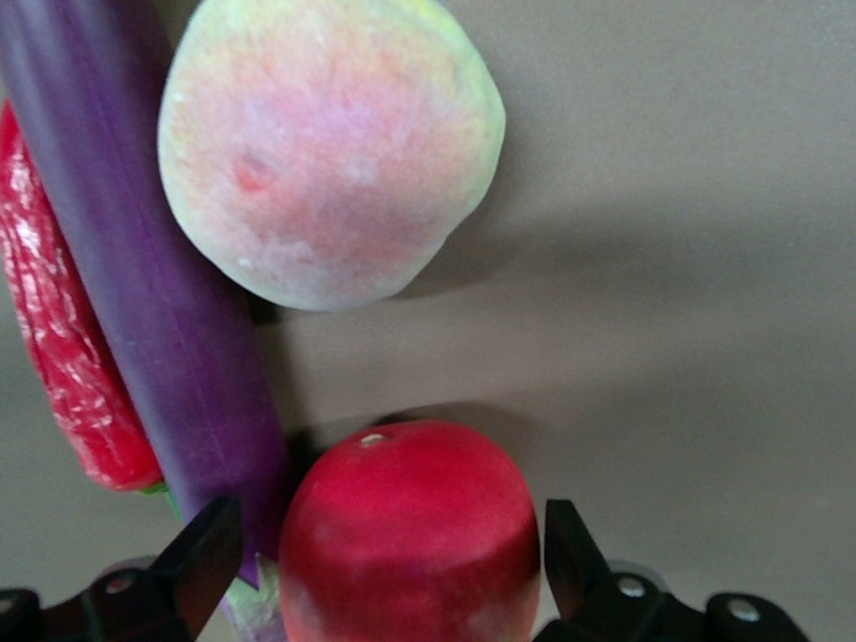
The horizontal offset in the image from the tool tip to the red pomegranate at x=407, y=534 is 0.2 inches to the right.
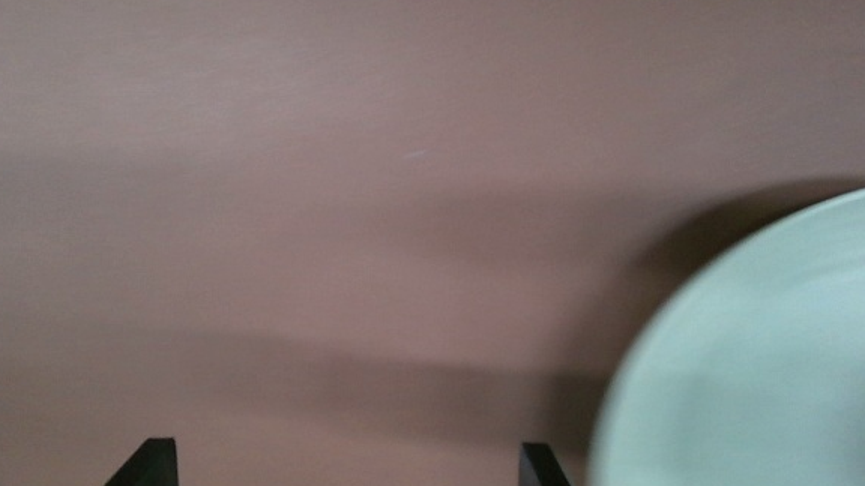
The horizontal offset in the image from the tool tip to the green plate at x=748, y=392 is 5.9 inches to the right.
